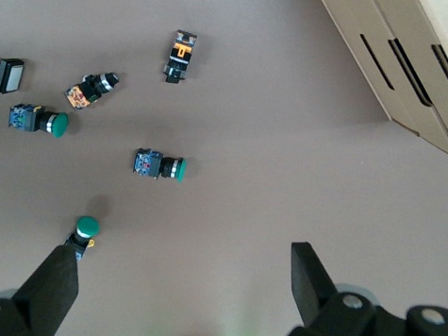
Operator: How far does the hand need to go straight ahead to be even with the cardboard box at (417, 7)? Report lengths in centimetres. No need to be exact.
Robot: 15 centimetres in the pointing direction.
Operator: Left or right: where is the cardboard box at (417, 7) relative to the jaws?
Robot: Hmm, right.
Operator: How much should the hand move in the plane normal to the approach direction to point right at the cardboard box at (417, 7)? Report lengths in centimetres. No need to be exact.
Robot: Move 18 centimetres right and 13 centimetres up.
